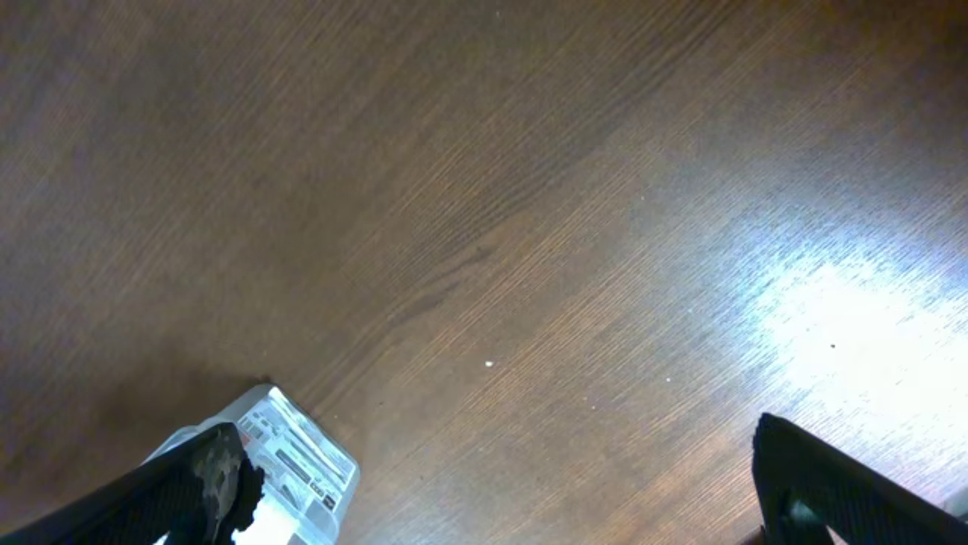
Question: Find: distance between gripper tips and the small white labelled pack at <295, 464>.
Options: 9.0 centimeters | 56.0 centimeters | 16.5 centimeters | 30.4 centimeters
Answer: 30.4 centimeters

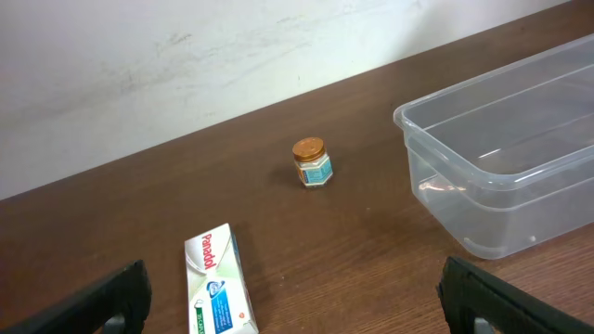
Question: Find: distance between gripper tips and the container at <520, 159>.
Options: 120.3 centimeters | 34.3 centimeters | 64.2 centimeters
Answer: 34.3 centimeters

